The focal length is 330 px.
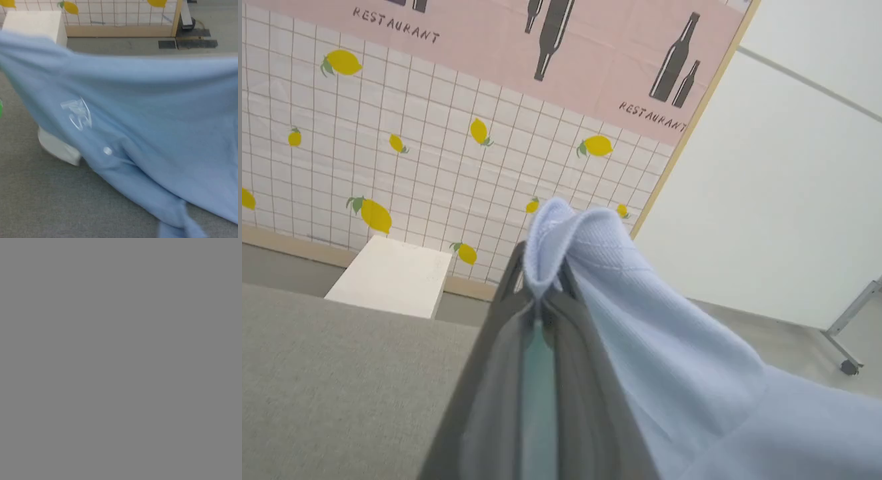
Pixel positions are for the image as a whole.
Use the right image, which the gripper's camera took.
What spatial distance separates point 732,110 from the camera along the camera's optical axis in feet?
3.115

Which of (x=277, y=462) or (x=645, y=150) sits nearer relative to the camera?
(x=277, y=462)

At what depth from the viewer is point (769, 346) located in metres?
1.435

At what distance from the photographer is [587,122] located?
0.752m

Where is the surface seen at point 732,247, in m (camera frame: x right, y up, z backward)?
(0.597, -0.025, -1.213)

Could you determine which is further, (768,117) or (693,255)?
(693,255)

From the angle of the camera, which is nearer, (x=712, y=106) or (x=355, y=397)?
(x=355, y=397)

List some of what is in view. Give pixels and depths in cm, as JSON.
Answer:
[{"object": "white box", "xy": [390, 277], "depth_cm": 74.0}, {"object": "pink poster", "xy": [579, 46], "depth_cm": 66.6}, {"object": "tiled panel", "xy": [299, 133], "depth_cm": 67.1}]

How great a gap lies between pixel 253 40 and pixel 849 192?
5.646 feet

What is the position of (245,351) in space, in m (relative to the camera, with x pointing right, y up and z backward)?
(-0.318, -0.114, -0.287)

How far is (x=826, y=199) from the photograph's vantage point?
115.5cm

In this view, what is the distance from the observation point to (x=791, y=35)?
851 mm

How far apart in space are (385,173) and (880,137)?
4.804 feet

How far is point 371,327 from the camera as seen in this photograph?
14.69 inches

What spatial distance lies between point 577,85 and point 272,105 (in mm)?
686

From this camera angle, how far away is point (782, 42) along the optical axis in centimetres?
86.3

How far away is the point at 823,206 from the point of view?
3.840 feet

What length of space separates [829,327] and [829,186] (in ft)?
2.451
